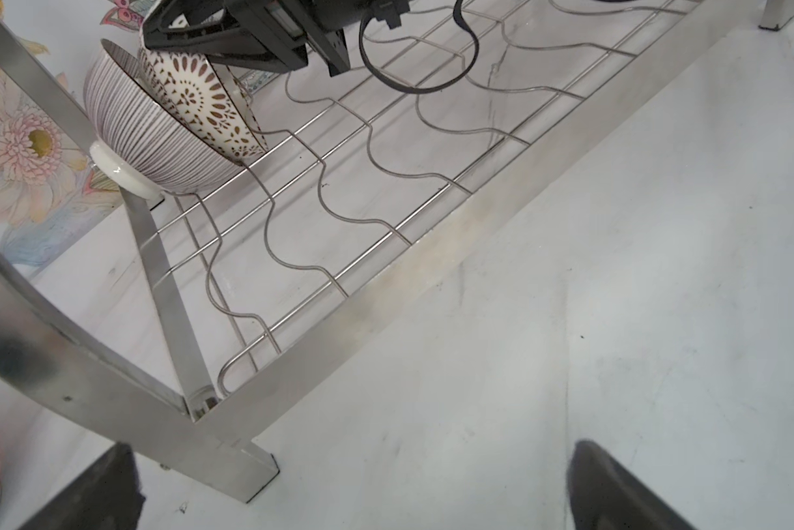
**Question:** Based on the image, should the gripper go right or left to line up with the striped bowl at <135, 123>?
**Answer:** left

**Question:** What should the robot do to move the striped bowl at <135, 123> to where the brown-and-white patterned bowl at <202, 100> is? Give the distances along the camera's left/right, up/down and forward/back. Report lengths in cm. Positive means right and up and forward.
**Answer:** +3.5, +1.4, +0.8

